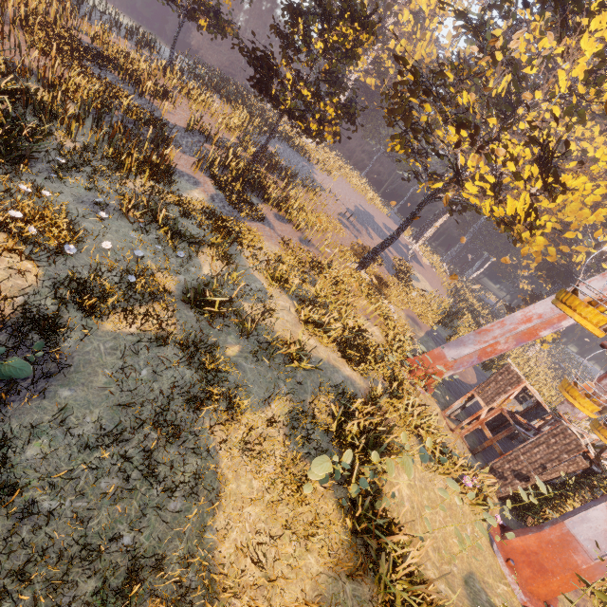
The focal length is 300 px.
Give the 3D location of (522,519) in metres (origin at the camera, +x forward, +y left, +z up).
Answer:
(12.42, -8.95, -8.83)

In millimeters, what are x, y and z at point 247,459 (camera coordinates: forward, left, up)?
(7051, 1311, -3625)

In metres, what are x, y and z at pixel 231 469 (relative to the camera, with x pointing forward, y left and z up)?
(6.75, 1.59, -3.70)

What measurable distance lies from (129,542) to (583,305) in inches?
481

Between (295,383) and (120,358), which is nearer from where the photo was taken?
(120,358)

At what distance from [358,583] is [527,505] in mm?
10982

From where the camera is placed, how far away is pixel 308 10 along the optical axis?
57.5ft

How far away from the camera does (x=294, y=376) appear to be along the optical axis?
9.50m

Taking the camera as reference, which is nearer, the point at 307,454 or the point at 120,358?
the point at 120,358

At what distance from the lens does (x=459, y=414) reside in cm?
1670

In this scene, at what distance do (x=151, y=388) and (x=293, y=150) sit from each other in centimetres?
3503

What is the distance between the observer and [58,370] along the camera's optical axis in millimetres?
6172

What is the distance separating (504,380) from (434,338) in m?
9.67

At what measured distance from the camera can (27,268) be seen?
7.08 m

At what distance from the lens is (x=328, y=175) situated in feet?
128

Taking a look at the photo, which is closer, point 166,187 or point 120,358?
point 120,358

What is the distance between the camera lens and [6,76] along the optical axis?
11.9m

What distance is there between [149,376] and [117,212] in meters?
6.48

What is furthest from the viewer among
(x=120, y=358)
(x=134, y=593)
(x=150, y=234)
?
(x=150, y=234)

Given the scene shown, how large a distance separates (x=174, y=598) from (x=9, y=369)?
444cm

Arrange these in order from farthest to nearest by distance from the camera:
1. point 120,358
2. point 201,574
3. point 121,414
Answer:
1. point 120,358
2. point 121,414
3. point 201,574

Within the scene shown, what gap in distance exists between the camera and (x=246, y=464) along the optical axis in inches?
274

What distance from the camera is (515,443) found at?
18516mm
